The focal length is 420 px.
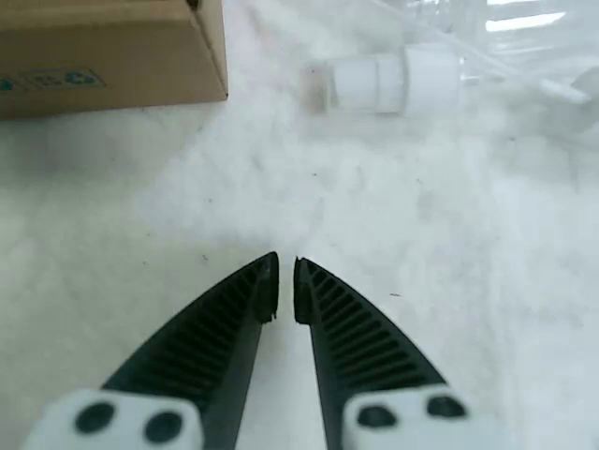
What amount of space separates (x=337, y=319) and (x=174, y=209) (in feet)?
0.320

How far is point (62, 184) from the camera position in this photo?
0.175 meters

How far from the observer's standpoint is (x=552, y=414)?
179 millimetres

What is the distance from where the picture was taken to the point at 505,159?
189 millimetres

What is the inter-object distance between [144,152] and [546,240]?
177 mm

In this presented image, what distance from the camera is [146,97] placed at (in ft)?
0.544

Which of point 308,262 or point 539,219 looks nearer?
point 308,262

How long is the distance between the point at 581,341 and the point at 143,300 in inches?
7.33

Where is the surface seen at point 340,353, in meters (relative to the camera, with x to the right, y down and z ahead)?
(0.007, 0.029, 0.096)

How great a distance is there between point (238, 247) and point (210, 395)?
96mm

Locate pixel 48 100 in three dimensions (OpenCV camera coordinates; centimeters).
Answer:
(-9.6, -4.6, 15.6)

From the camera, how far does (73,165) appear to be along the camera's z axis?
0.577ft

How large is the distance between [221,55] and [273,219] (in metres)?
0.067

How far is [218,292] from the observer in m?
0.118

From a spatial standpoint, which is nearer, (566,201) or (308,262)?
(308,262)

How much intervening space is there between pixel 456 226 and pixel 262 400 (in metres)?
0.110

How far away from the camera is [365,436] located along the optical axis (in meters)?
0.071

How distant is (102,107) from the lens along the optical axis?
0.171m

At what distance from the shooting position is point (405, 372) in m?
0.090

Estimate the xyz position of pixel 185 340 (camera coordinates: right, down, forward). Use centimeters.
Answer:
(-2.8, 2.7, 9.8)
